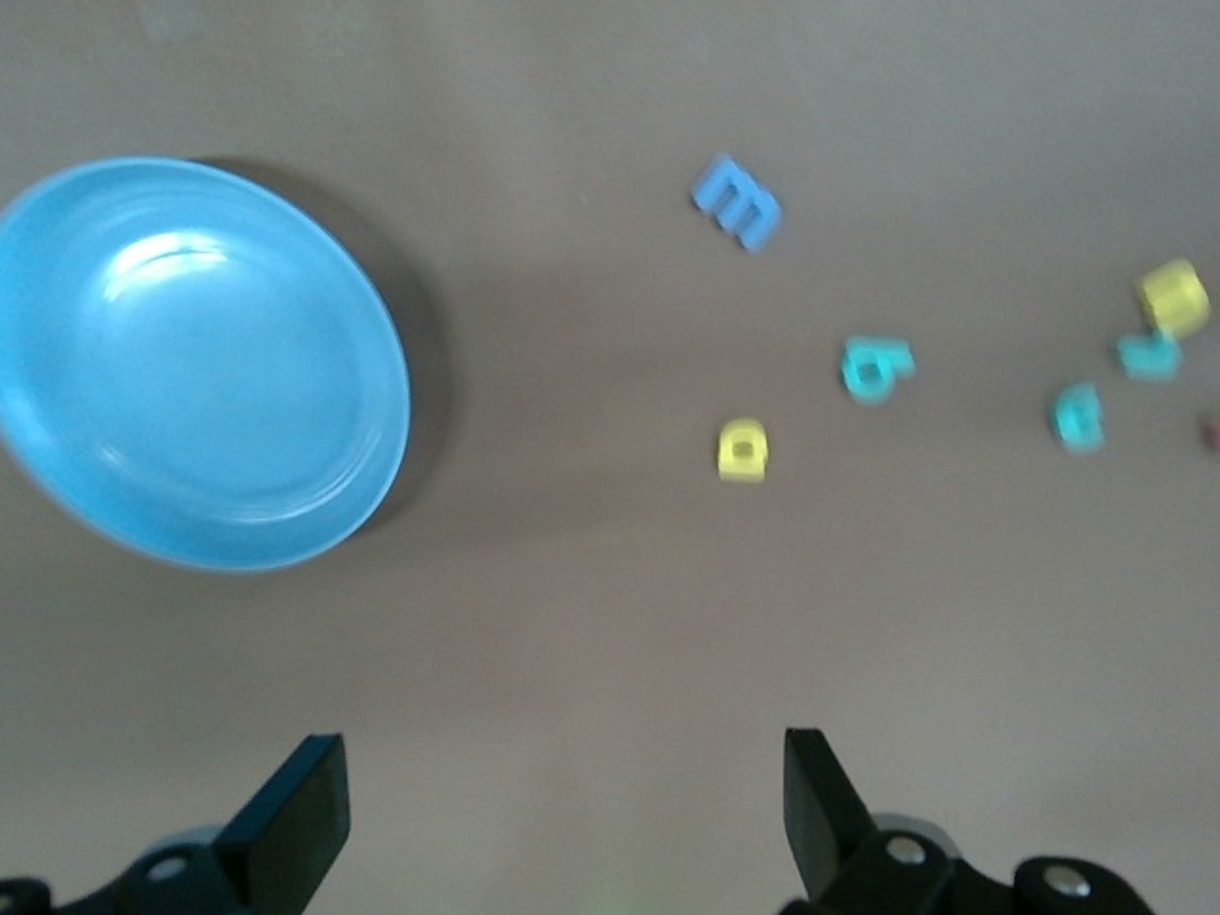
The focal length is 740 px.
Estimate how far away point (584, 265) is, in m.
0.348
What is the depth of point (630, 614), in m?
0.425
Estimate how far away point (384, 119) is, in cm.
32.2
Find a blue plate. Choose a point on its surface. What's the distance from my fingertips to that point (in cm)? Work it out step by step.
Where the fingertips would meet: pixel (569, 745), depth ~ 16.4 cm
Blue plate: pixel (193, 365), depth ~ 35.9 cm
Ahead = object depth - fingertip depth = 35.9 - 16.4 = 19.5 cm
Right of the fingertips ~ -19.7 cm
Down from the fingertips ~ -11.2 cm
Distance = sqrt(ahead**2 + right**2 + down**2) = sqrt(19.5**2 + (-19.7)**2 + (-11.2)**2) = 29.9 cm
